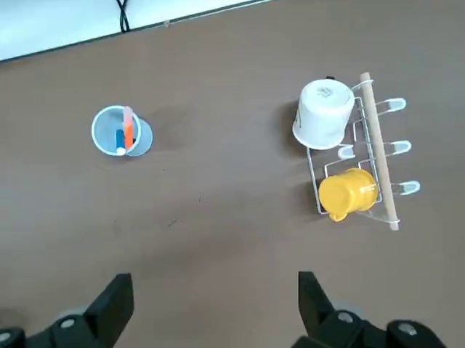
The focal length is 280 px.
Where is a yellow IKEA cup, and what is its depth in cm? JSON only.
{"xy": [347, 192], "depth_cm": 44.3}
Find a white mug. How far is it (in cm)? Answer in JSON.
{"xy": [327, 101], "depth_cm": 44.3}
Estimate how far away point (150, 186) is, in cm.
60.3
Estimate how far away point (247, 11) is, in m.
0.592
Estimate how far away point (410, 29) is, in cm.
59.2
